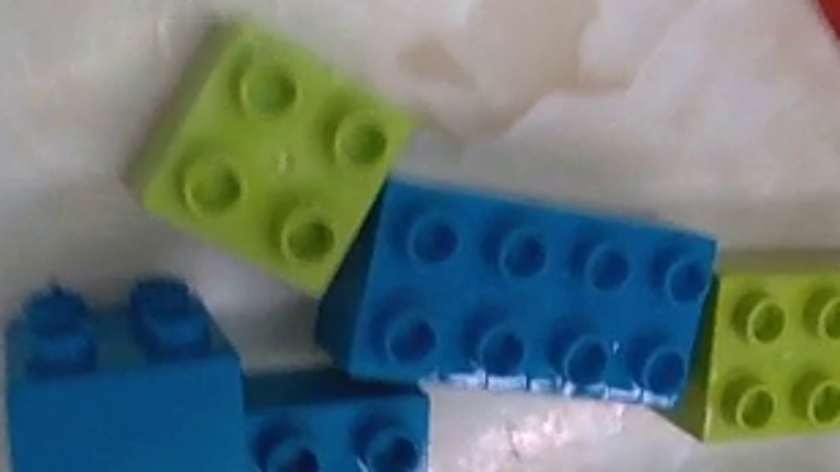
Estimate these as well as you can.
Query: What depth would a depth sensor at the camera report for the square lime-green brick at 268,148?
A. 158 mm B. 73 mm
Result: A
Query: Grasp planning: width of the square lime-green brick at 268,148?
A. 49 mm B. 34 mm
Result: B
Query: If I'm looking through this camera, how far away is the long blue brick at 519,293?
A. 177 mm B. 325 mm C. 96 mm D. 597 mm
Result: A
